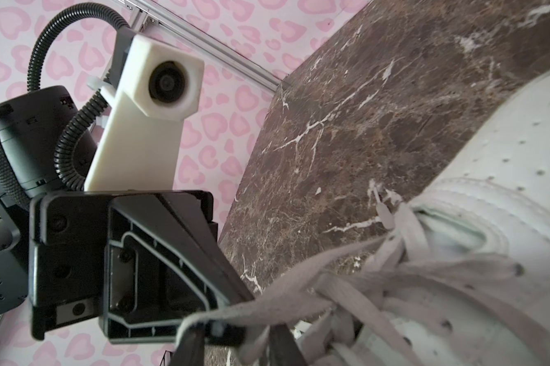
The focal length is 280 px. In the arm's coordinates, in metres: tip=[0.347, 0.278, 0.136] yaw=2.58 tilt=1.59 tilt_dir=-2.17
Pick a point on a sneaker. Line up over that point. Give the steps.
Sneaker: at (487, 297)
Spot straight below the gripper: (232, 335)
Offset right in the image ~ 0.052 m
Offset up in the image ~ -0.002 m
Image right, in the arm's axes = (cos(yaw), sin(yaw)) = (cos(2.58), sin(2.58)) = (-0.846, 0.533)
Image up, in the arm's axes = (-sin(yaw), cos(yaw)) = (-0.533, -0.846)
Move = offset right * image right + offset up * image up = 0.052 * (-0.846, 0.533) + (-0.002) * (-0.533, -0.846) = (-0.043, 0.029) m
Target = tip + move = (0.347, 0.278) + (-0.043, 0.029) = (0.304, 0.307) m
Distance to move = sqrt((-0.043)**2 + 0.029**2) = 0.052 m
Lined up to begin with (within 0.02 m)? 0.052 >= 0.02, so no
